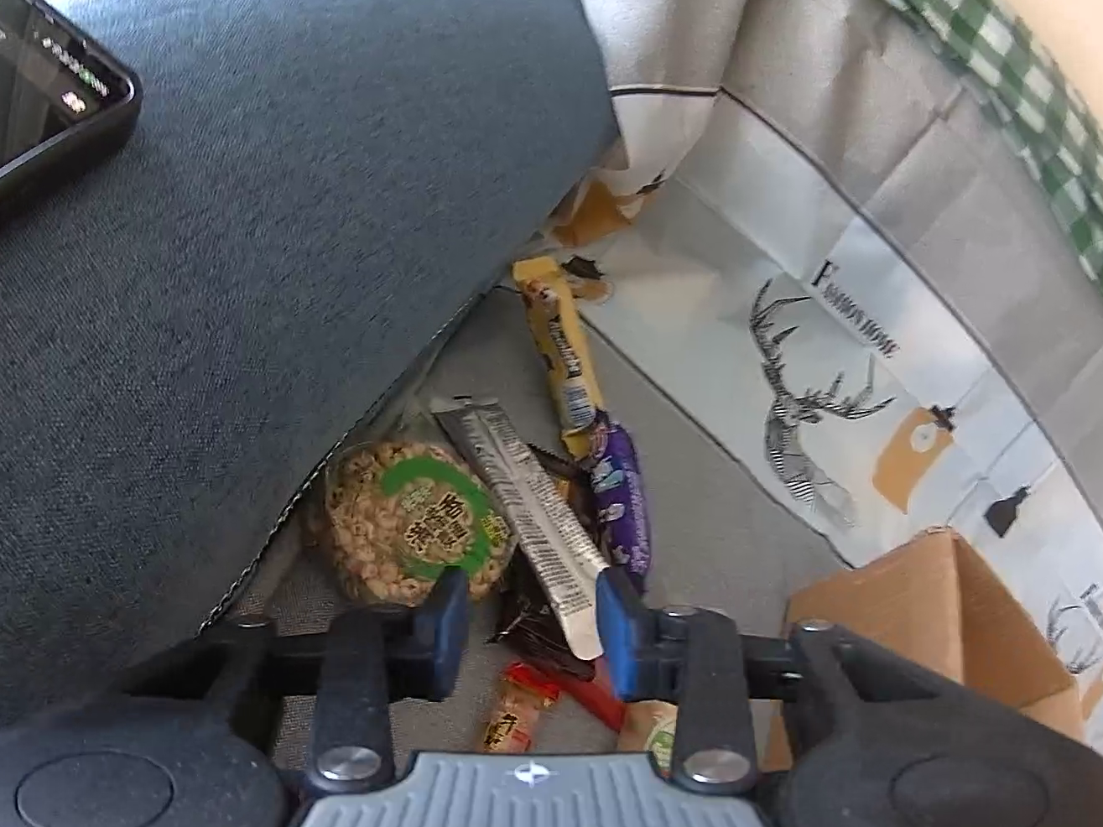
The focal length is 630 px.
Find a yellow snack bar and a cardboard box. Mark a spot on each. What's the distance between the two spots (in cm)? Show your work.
Yellow snack bar: pixel (553, 315), depth ≈ 35.4 cm
Cardboard box: pixel (930, 599), depth ≈ 29.1 cm
Offset in the image plane ≈ 26.6 cm
Depth offset = 35.4 - 29.1 = 6.3 cm
Straight-line distance = sqrt(offset in the image plane^2 + depth offset^2) = sqrt(26.6^2 + 6.3^2) = 27.3 cm
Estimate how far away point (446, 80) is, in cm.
20.7
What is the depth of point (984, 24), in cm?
35.2
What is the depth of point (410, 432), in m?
0.32
